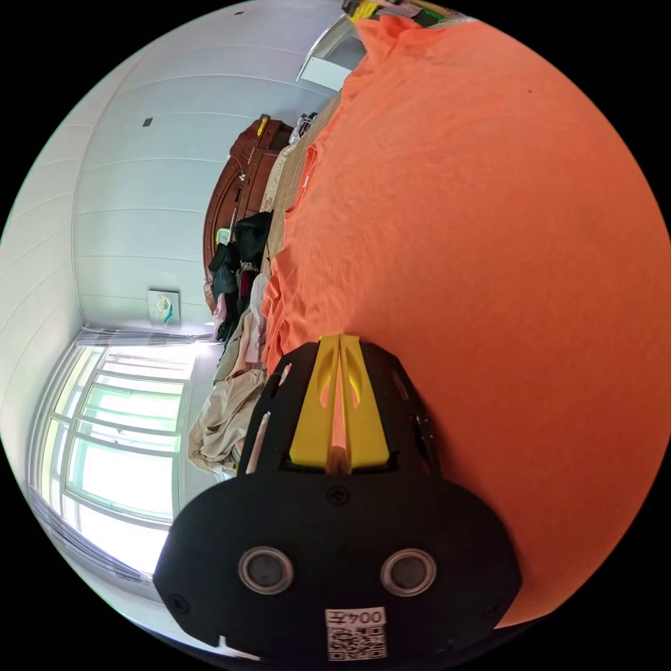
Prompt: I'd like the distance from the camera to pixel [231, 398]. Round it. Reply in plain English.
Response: The camera's distance to pixel [231, 398] comes out to 63cm.

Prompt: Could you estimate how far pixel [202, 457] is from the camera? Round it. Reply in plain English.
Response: The camera is separated from pixel [202, 457] by 62cm.

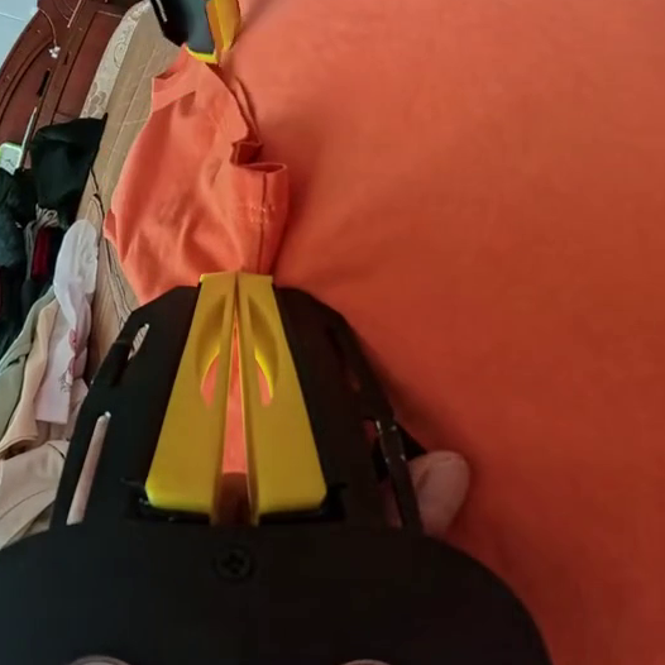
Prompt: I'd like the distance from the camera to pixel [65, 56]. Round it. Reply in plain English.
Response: The camera's distance to pixel [65, 56] comes out to 123cm.

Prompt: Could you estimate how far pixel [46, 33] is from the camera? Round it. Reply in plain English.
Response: The camera is separated from pixel [46, 33] by 116cm.

